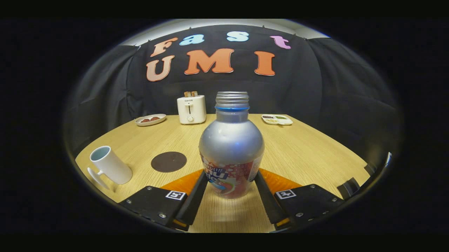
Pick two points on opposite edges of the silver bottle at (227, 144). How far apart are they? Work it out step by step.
Physical size ≈ 5.8 cm
Endpoints: (199, 153), (262, 134)
Size in the image = √((262 − 199)² + (153 − 134)²) = 66 px
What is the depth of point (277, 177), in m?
0.12
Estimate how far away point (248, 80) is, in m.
0.67
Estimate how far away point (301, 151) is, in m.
0.28
